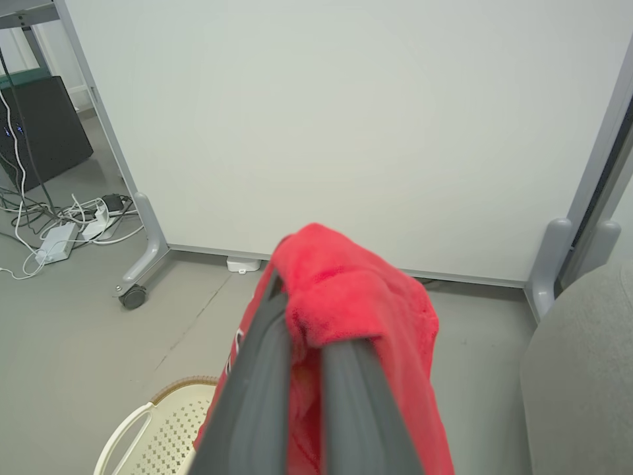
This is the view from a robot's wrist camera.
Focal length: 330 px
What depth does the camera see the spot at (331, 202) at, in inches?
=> It's 27.5 in away.
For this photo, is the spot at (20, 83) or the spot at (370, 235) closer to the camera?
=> The spot at (370, 235) is nearer the lens.
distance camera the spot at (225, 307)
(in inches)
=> Approximately 31.6 in.
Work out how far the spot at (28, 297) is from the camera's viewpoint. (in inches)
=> It's about 34.8 in away.
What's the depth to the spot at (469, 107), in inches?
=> 20.8 in.
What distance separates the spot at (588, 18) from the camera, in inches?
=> It's roughly 16.7 in from the lens.
